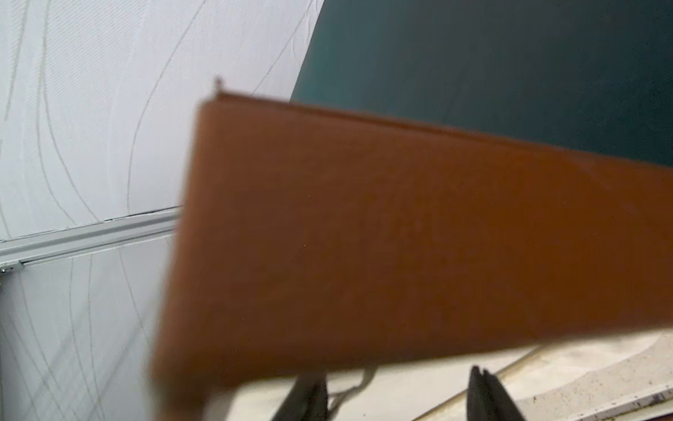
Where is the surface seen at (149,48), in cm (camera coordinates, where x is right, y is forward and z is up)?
(-20.4, 45.0, 17.1)

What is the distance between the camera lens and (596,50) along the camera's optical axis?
19.2cm

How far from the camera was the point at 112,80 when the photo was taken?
472mm

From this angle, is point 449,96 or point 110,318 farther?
point 110,318

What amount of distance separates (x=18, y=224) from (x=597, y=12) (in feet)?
2.450

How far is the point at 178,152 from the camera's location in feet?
2.031

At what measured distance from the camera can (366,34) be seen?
1.252 feet

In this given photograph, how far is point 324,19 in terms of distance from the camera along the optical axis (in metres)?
0.453

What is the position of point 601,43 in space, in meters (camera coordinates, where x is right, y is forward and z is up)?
(0.146, 0.189, 0.086)

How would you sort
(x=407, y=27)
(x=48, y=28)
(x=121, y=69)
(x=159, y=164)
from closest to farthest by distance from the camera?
(x=407, y=27)
(x=48, y=28)
(x=121, y=69)
(x=159, y=164)

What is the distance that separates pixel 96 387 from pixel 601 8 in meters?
0.734

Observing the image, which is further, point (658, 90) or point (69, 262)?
point (69, 262)

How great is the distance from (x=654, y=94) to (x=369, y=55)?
264mm

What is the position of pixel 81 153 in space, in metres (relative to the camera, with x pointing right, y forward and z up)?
(-0.325, 0.551, 0.072)

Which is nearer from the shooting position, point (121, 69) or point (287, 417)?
point (287, 417)

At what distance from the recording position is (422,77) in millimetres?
320

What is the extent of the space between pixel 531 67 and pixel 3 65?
482 millimetres

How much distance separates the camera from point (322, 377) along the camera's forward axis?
39 mm

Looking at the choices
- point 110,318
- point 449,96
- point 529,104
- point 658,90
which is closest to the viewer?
point 658,90

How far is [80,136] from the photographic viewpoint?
0.524 m

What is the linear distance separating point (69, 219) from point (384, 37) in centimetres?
57.2

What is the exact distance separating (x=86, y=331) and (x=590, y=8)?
2.432 feet

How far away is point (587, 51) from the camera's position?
19.6 cm
